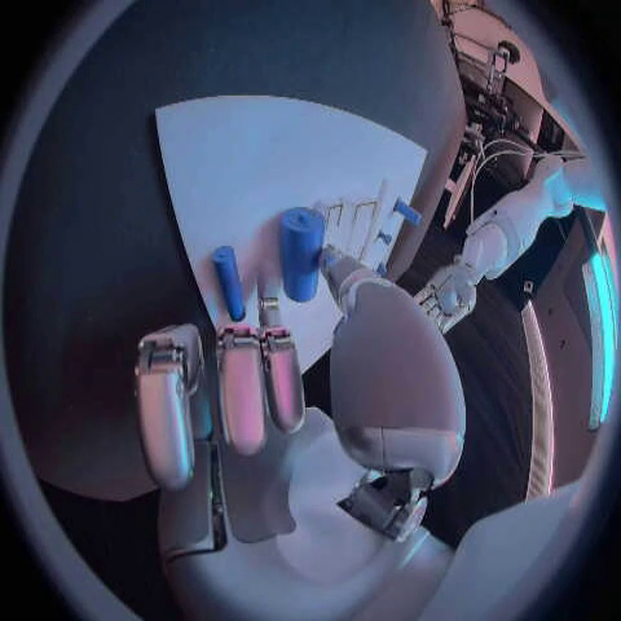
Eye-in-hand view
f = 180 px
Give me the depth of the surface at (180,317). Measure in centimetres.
About 11.0 cm from the camera.

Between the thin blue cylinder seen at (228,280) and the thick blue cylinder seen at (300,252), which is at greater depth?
The thick blue cylinder, it's more distant.

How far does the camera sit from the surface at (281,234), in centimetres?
The depth is 12.7 cm.

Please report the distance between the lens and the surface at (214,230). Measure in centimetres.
Its depth is about 9.6 cm.

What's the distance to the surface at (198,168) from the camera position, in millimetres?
About 70 mm.

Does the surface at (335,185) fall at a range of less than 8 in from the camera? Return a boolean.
True

